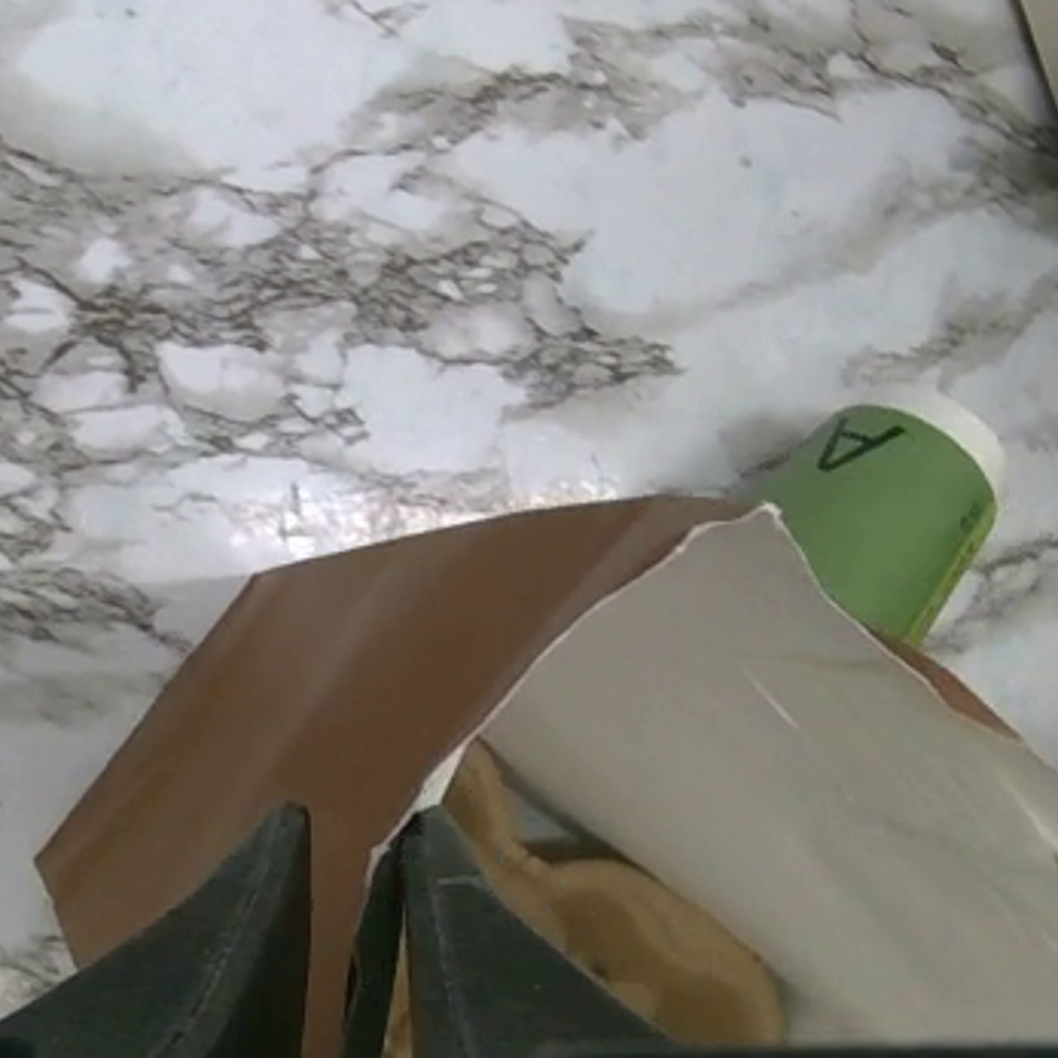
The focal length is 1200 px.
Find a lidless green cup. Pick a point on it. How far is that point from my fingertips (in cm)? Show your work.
Where the fingertips would meet: at (356, 833), depth ~ 14.9 cm
Lidless green cup: at (882, 498), depth ~ 36.8 cm
Forward = object depth - fingertip depth = 36.8 - 14.9 = 21.9 cm
Right of the fingertips ~ 15.3 cm
Down from the fingertips ~ -7.6 cm
Straight-line distance = sqrt(forward**2 + right**2 + down**2) = sqrt(21.9**2 + 15.3**2 + (-7.6)**2) = 27.8 cm
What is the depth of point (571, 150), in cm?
40.8
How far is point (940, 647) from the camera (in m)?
0.481
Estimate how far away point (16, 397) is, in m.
0.347
